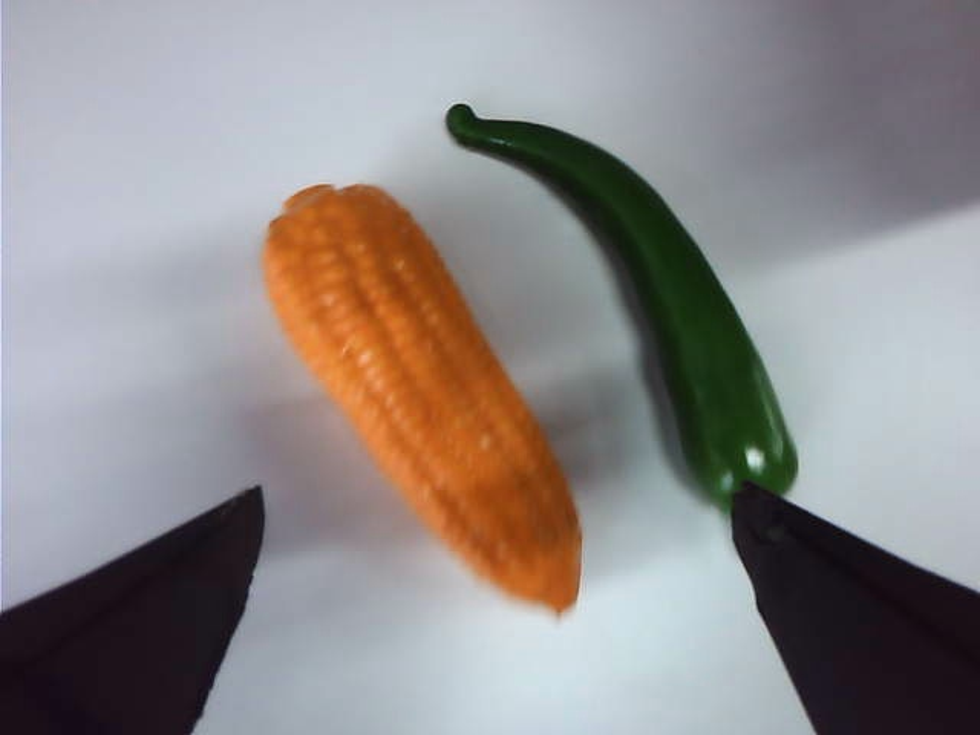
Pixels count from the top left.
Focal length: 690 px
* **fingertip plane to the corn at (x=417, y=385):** 4.8 cm
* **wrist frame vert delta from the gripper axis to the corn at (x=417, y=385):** up by 0.6 cm
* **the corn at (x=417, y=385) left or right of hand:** left
